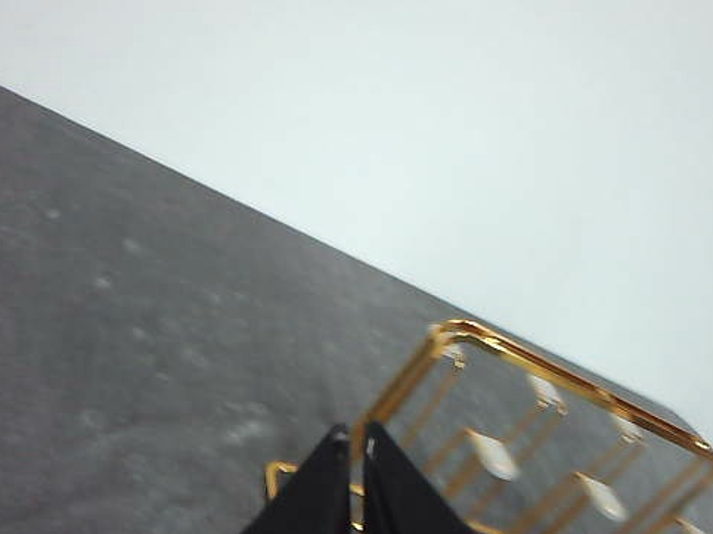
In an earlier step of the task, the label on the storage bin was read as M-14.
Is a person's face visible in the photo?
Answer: No, it is not.
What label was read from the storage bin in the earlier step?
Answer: The label read from the storage bin was M-14.
How far from the camera would you say the point at (117, 285) is, in millimetres? Reply in plain English.
Answer: From where the picture was taken, the point at (117, 285) is about 509 millimeters away.
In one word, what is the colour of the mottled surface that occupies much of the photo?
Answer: Grey.
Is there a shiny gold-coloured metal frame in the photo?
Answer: Yes, a shiny gold-coloured metal frame is visible.
I'd like the distance from the camera to the point at (117, 182). Give it in millimetres. Reply in plain English.
Answer: The photo places the point at (117, 182) at a depth of 643 millimeters.
Estimate the camera's range to the point at (566, 446). Give it in millimetres. Reply in plain English.
Answer: The point at (566, 446) is at a depth of 758 millimeters.
